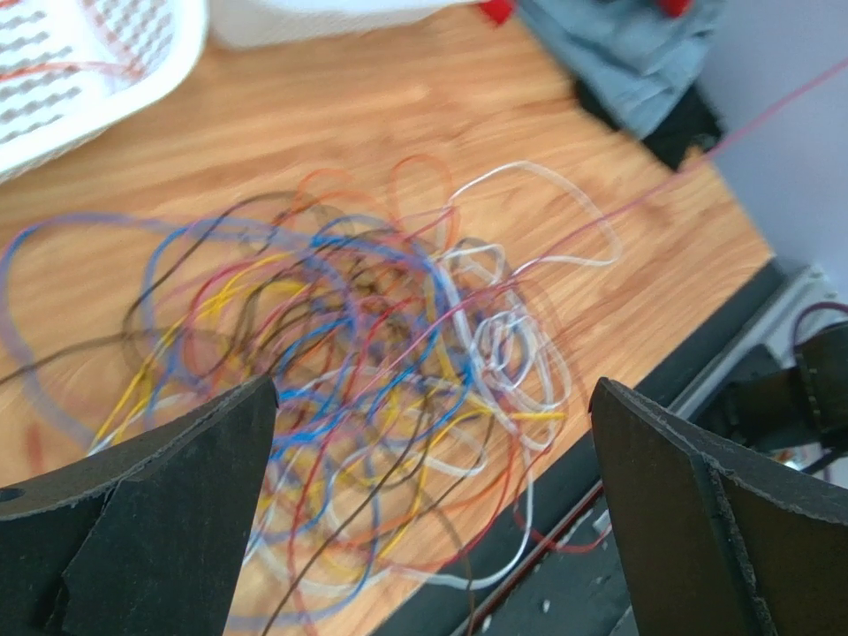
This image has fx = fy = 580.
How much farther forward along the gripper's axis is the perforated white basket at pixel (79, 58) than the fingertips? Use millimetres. 234 mm
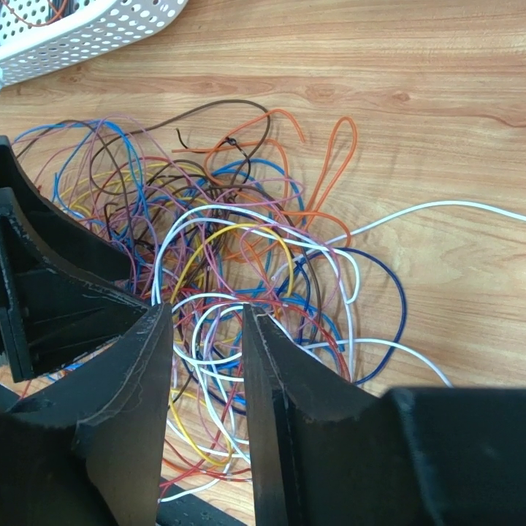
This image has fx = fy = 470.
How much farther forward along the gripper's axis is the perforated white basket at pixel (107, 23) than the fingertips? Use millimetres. 237 mm
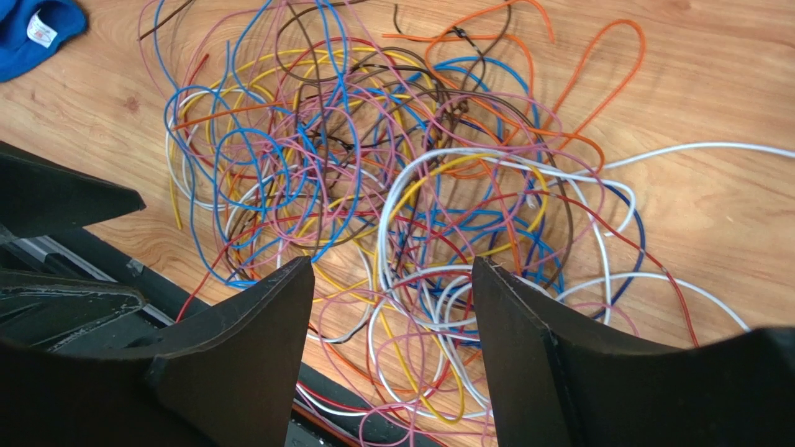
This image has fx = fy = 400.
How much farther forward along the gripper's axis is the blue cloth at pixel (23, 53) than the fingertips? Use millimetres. 265 mm
